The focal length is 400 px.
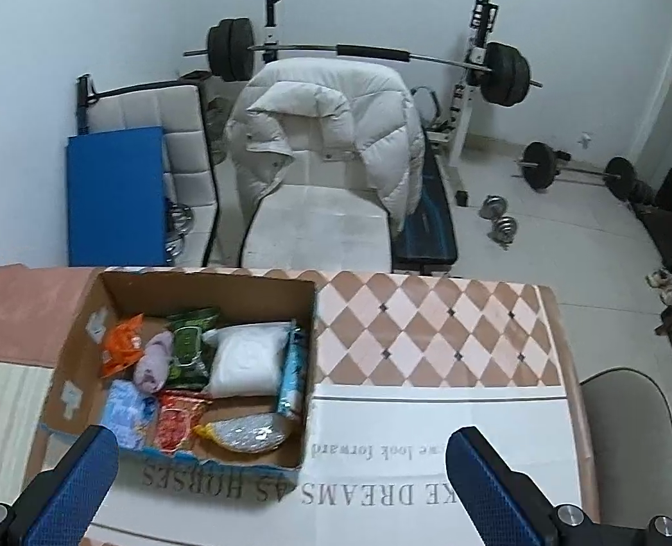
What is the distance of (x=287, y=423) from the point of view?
1.554ft

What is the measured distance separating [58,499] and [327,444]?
47.8 centimetres

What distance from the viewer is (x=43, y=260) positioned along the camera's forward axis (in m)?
0.877

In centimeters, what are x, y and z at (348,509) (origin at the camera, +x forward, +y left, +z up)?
(44.5, -2.5, -30.3)

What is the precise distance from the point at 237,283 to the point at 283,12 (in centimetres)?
169.1

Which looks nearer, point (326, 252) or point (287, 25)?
point (326, 252)

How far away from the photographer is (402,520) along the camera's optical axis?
43.9 cm

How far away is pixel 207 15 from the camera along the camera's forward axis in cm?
170.0

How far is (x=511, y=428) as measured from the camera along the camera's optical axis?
530 millimetres

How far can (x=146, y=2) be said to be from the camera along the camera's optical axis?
1.251 meters

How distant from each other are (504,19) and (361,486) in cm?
230.9

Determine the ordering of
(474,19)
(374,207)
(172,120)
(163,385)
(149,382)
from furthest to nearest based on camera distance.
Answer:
(474,19)
(374,207)
(172,120)
(163,385)
(149,382)

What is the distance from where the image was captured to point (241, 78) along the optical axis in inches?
65.42

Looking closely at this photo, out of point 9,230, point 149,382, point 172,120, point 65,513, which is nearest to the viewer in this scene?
point 65,513

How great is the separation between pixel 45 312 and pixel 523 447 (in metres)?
0.858

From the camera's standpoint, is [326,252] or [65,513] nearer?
[65,513]

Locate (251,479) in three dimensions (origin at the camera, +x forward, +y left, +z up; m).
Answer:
(0.459, 0.105, -0.271)

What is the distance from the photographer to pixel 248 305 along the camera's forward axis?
57.1 cm

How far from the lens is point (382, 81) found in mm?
1072

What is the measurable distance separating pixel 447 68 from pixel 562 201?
3.470ft

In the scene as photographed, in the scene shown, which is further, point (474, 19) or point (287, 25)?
point (287, 25)

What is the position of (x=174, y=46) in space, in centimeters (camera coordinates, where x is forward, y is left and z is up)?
(165.7, 76.8, 118.6)

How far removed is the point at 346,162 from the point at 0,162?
1.010 meters
